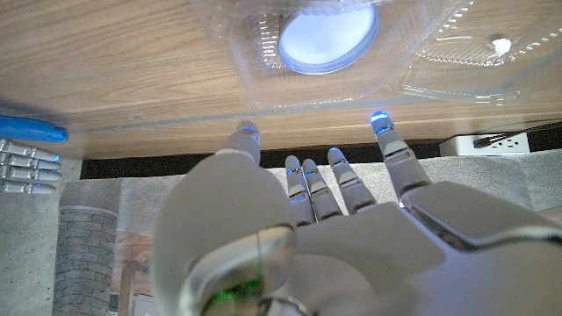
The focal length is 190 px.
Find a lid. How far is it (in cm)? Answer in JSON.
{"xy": [327, 39], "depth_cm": 18.9}
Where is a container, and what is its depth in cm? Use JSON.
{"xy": [230, 35], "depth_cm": 19.0}
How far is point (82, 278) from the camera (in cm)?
63.7
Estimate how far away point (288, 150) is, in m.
0.59
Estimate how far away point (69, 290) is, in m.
0.64
